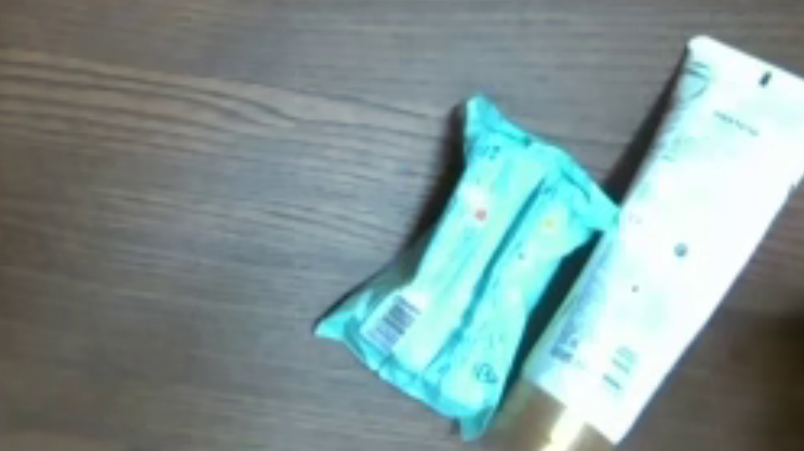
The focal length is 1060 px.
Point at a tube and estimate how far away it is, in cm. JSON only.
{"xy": [753, 121], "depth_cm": 46.3}
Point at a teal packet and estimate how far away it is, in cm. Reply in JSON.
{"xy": [429, 322], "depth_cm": 44.3}
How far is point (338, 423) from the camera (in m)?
0.46
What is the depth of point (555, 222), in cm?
44.9
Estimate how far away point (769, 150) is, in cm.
45.9
